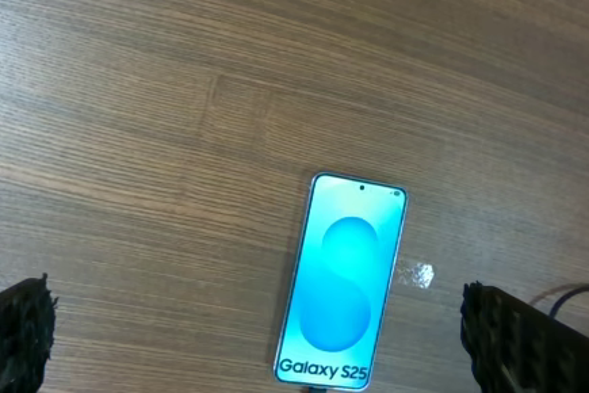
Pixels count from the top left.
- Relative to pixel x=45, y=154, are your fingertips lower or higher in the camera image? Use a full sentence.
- The fingertips are lower in the camera image.
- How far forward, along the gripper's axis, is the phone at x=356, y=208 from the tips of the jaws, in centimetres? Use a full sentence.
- Along the tool axis, the phone at x=356, y=208 sits beyond the tool tip by 18.2 cm.
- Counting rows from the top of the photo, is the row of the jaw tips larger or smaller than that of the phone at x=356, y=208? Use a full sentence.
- The row number is larger for the jaw tips.
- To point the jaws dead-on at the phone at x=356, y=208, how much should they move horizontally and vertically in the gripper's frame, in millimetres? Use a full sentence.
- The alignment correction needed for the phone at x=356, y=208 in the gripper's own frame is 62 mm to the right and 96 mm down.
